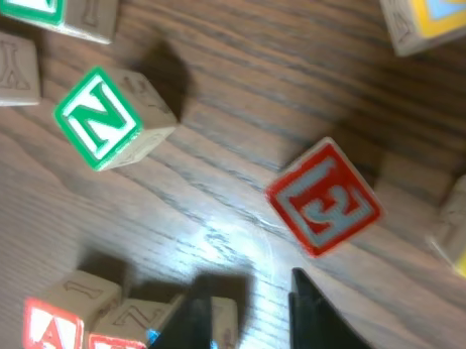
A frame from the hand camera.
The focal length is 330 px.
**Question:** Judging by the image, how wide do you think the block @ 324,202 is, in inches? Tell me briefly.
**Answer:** The true width of the block @ 324,202 is 1.1 inches.

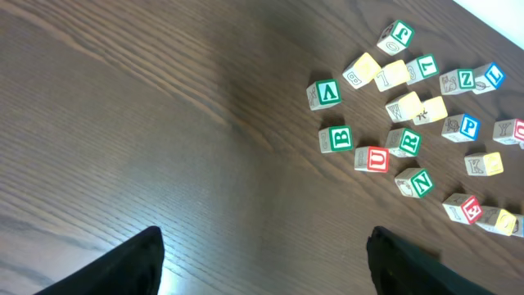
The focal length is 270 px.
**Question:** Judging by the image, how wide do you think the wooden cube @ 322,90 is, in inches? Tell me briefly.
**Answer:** The true width of the wooden cube @ 322,90 is 1.6 inches.

